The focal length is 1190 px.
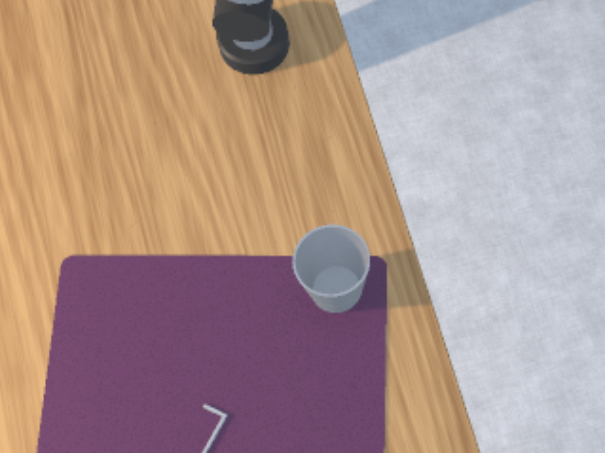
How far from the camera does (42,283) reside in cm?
153.4

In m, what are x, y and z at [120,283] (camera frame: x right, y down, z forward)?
(-0.220, 0.070, 1.523)

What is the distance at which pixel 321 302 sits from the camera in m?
1.432

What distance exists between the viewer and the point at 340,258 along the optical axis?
1.485 metres

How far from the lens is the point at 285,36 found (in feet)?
5.255

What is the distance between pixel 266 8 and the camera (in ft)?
4.955

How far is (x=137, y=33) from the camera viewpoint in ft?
5.445

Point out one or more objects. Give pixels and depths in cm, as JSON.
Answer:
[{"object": "cup", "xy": [332, 266], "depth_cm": 150.3}]

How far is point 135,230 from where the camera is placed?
61.03 inches

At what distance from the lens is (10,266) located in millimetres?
1546
